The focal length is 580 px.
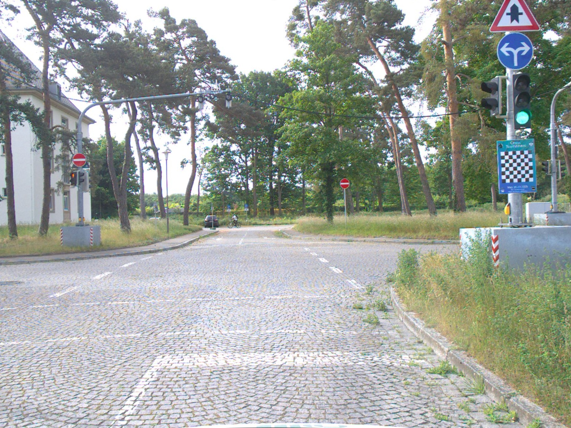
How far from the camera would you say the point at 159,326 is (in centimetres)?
797

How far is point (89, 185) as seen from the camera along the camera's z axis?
86.3ft

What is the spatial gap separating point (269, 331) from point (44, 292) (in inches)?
262

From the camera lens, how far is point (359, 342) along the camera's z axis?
690 centimetres

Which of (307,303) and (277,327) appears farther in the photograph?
(307,303)

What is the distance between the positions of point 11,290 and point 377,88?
3336 cm

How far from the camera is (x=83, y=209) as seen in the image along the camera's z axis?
62176 mm

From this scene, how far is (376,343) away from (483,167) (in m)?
34.9

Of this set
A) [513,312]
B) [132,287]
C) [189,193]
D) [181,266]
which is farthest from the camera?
[189,193]

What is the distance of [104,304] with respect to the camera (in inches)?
407

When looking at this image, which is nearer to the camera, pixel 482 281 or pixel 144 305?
pixel 482 281

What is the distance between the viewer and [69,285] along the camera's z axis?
13.3m

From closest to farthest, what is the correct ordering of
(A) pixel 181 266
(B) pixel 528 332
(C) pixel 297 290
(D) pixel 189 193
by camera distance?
(B) pixel 528 332 → (C) pixel 297 290 → (A) pixel 181 266 → (D) pixel 189 193

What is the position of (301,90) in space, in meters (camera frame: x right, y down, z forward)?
(1.09, -8.29, 40.66)

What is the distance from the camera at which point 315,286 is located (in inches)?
467

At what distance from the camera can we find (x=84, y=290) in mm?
12269

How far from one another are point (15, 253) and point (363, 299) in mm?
17979

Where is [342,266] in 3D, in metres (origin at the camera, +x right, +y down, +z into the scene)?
(1.56, 1.38, 15.99)

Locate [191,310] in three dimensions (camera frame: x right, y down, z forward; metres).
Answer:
(-1.51, 1.48, 9.20)

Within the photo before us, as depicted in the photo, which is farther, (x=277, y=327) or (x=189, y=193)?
(x=189, y=193)

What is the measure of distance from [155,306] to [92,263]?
10835mm

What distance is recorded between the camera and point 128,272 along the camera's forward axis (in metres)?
15.6

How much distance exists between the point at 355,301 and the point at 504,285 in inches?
155
